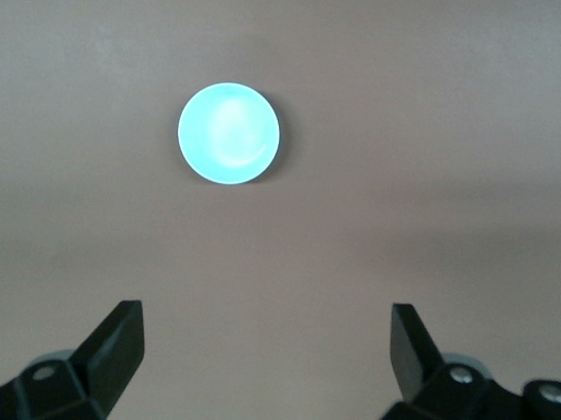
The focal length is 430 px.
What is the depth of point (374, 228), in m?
0.557
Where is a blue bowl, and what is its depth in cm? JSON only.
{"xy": [228, 126], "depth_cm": 54.2}
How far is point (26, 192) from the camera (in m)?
0.558
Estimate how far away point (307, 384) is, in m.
0.583
